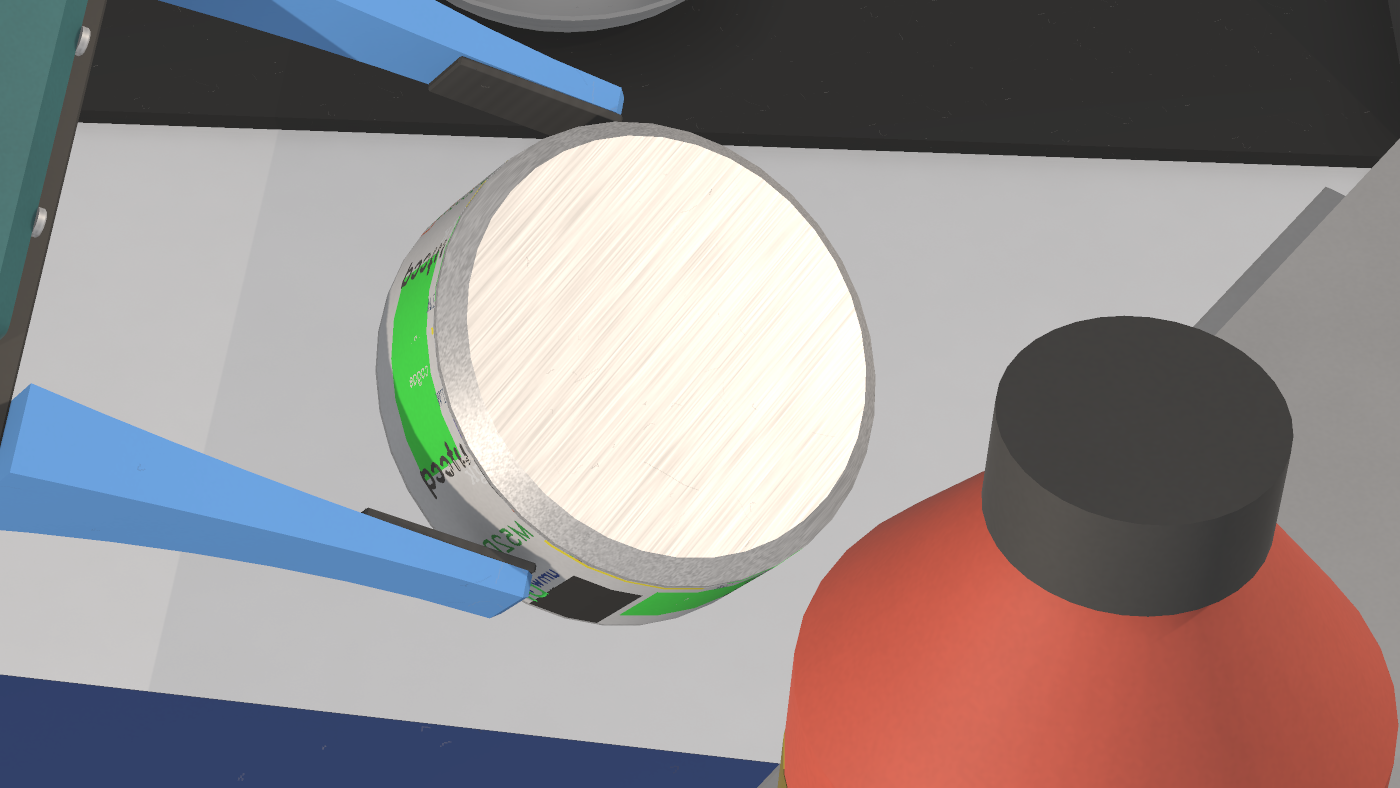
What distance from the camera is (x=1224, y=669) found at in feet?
1.692

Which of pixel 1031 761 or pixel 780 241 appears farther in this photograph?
pixel 780 241

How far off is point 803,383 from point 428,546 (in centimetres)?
7.6

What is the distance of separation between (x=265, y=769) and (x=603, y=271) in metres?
0.223

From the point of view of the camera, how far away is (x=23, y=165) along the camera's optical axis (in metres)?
0.839

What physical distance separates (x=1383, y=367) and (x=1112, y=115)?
5.066 feet

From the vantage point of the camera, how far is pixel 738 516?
2.903 ft

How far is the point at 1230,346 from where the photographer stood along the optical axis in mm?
520

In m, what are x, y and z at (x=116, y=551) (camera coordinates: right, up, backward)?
(-0.231, -0.062, -2.028)

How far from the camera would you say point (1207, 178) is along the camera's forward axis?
2234mm

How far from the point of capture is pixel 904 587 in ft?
1.735

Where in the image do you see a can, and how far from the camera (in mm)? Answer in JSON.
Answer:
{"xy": [627, 372], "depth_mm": 883}

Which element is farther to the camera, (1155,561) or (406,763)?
(406,763)

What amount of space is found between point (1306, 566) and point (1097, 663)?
0.107 feet

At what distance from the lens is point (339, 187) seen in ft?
7.190

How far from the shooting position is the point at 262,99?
2.218 meters

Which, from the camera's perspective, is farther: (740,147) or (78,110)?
(740,147)

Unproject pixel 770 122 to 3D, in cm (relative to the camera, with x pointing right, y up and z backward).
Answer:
(3.1, 11.8, -223.0)
